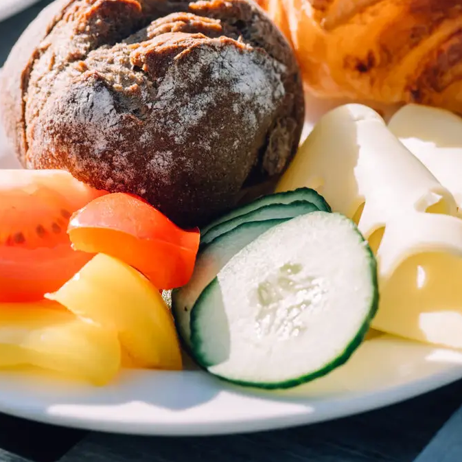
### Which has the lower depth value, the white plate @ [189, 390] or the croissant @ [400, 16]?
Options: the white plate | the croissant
the white plate

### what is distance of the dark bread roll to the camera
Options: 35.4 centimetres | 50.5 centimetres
50.5 centimetres

